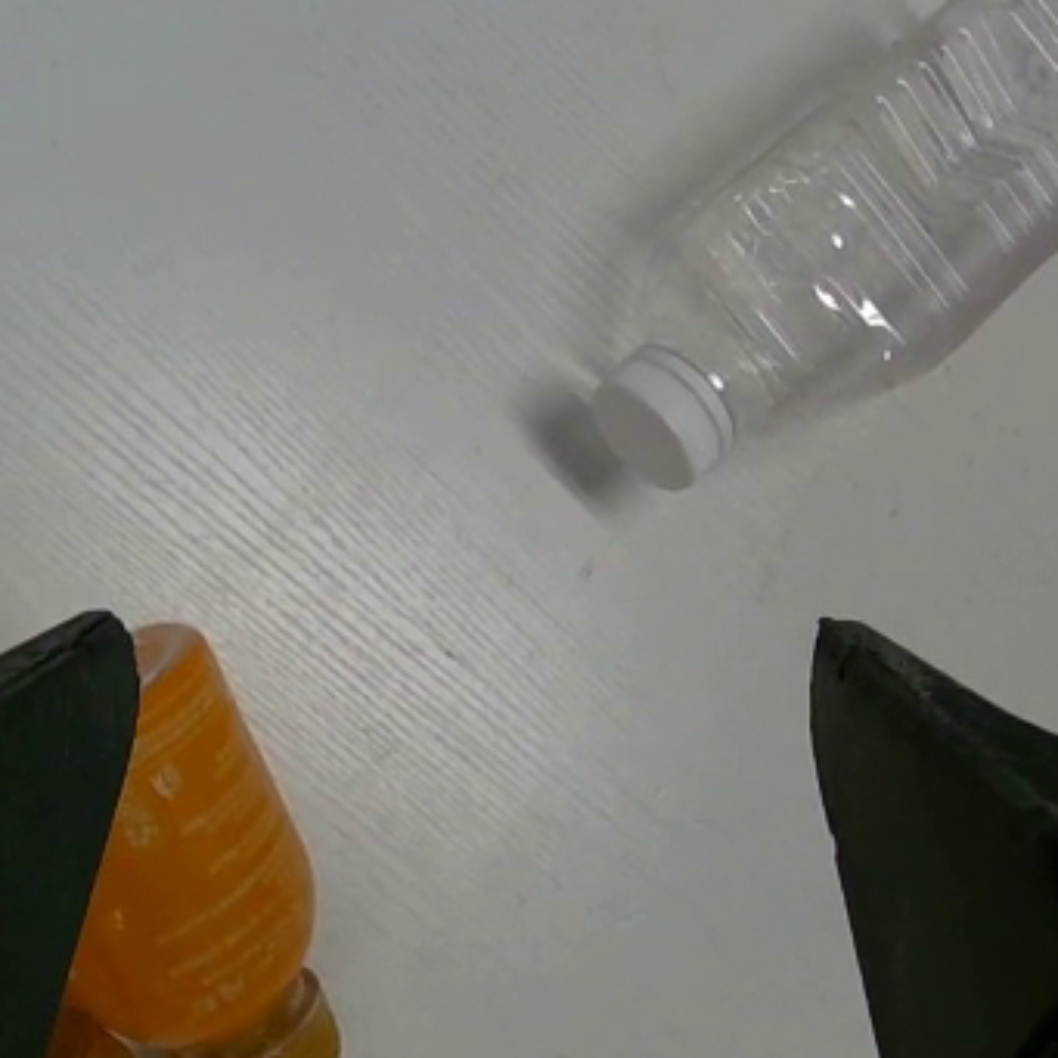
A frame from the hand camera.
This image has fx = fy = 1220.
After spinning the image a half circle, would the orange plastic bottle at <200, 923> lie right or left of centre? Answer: right
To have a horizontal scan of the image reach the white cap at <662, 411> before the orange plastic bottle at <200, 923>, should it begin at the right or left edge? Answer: right
